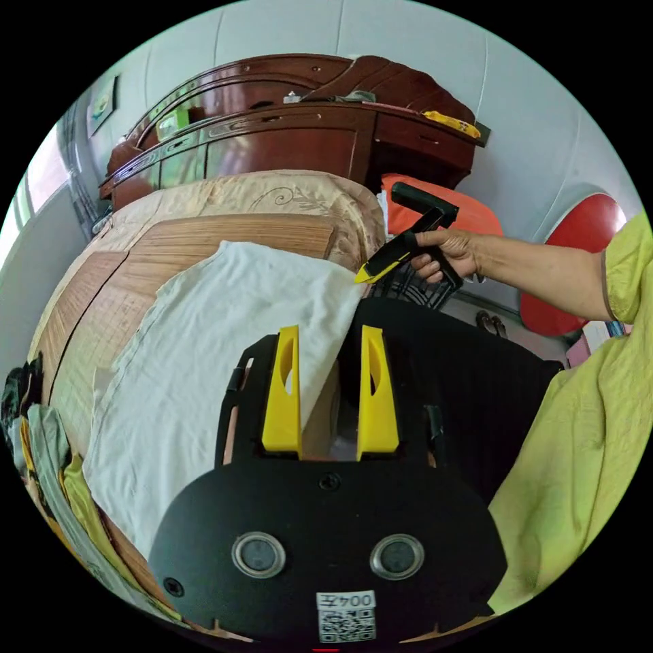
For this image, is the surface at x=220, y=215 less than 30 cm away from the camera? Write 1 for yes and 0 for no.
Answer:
0
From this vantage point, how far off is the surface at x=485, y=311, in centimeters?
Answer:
125.2 cm.
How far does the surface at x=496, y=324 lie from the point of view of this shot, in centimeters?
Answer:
119.4 cm.
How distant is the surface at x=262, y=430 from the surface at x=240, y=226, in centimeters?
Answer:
72.5 cm.
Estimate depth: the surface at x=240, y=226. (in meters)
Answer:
0.582 m.
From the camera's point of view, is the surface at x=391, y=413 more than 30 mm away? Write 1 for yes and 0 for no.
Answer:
1
